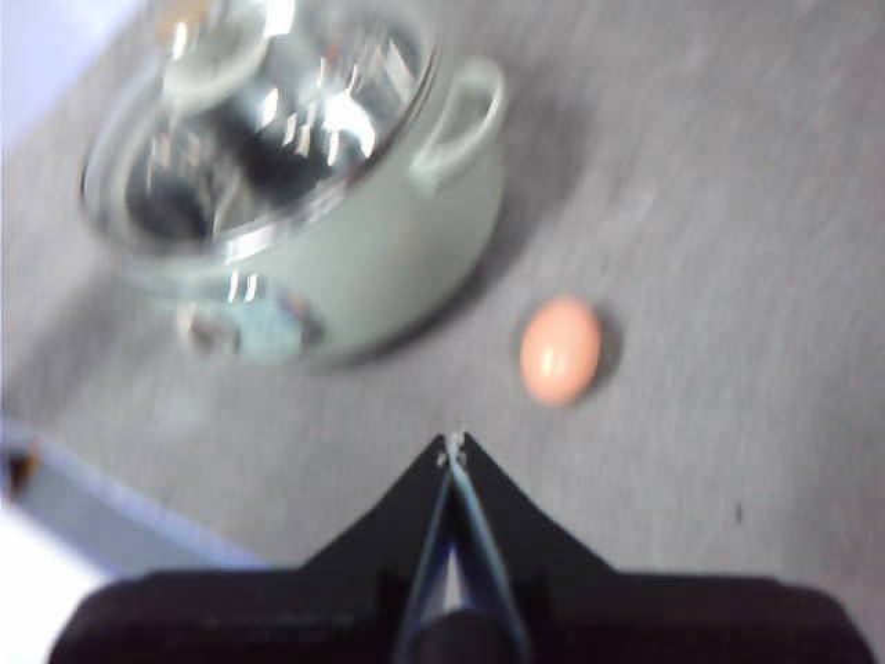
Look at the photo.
distance from fingertips to the egg? Round it. -> Straight-line range from the fingertips to the egg: 8 in.
